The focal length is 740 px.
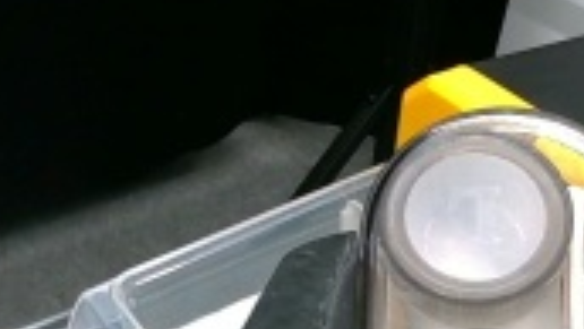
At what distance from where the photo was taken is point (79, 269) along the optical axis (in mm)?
1526

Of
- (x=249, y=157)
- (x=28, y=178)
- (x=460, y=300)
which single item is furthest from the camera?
(x=249, y=157)

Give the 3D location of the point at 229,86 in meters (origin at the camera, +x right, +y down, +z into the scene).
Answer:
(-0.121, -0.159, 1.630)

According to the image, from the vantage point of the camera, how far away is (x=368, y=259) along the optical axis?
10.4 centimetres

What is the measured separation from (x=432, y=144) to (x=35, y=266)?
1525 mm

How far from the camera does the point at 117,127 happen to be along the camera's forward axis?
5.008 feet

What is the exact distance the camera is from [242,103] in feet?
5.51

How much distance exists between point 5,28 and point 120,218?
48.3 centimetres

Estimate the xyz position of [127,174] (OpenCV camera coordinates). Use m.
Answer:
(-0.323, 0.026, 1.607)

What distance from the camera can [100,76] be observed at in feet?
4.75

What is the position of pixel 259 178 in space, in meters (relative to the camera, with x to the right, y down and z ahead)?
(-0.068, 0.035, 1.786)

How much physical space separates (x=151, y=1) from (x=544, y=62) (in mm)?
1263

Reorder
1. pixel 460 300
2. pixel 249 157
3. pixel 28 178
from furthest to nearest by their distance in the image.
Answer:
pixel 249 157 > pixel 28 178 > pixel 460 300

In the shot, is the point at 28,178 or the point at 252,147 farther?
the point at 252,147

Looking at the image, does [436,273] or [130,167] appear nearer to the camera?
[436,273]

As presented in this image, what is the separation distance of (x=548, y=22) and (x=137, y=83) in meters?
0.82

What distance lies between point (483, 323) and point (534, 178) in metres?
0.02

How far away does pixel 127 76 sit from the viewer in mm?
1477

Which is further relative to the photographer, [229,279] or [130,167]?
[130,167]

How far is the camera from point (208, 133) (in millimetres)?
1674

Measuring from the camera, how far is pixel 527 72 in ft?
0.71

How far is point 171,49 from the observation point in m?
1.50

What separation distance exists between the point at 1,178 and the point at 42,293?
22.0cm
